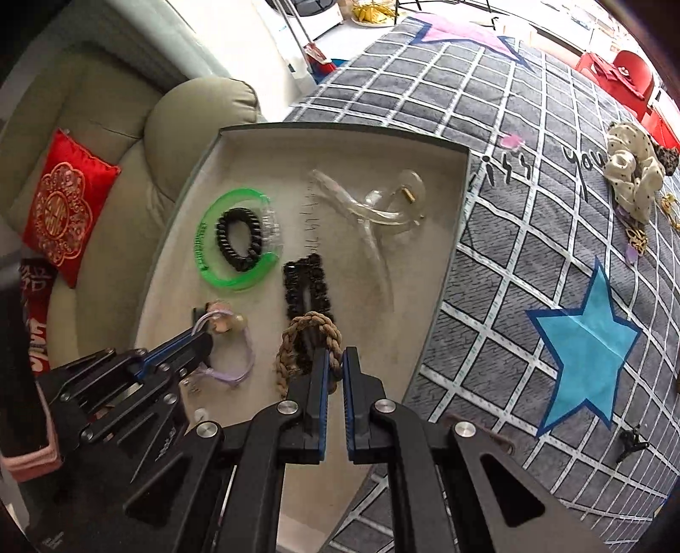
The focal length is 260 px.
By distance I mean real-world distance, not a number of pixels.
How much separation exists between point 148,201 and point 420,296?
1.585ft

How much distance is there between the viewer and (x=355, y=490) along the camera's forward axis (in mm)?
139

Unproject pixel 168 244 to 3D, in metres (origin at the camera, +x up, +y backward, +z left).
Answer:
(0.040, -0.191, 0.142)

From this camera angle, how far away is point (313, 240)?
17.7 cm

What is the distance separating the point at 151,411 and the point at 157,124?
0.653 meters

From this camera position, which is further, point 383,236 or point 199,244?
point 199,244

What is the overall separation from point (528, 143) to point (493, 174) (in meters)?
0.061

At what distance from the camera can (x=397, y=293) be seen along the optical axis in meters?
0.156

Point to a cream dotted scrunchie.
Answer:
(633, 179)

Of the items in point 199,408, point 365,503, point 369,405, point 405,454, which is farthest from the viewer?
point 199,408

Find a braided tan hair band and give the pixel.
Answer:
(306, 340)

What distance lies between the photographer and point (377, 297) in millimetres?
159

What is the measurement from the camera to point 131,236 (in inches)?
15.25

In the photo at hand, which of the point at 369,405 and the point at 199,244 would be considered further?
the point at 199,244

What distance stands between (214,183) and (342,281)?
15.6 cm

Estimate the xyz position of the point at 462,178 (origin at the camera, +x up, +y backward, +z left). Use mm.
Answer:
(69, -136, -79)

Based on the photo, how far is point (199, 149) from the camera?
349 mm

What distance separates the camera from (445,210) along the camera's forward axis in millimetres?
153

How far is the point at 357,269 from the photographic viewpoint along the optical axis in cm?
16.6

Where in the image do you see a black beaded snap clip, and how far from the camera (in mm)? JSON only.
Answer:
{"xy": [306, 285], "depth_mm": 167}
